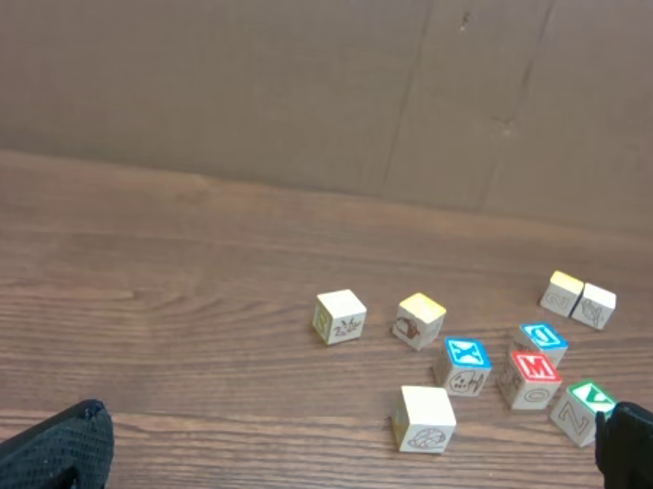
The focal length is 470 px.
Side to side, the width of the pale wooden block at pixel [423, 418] is about 4 centimetres.
Measured from the camera, the closer of the bird block at pixel [464, 363] and the pale wooden block at pixel [423, 418] is the pale wooden block.
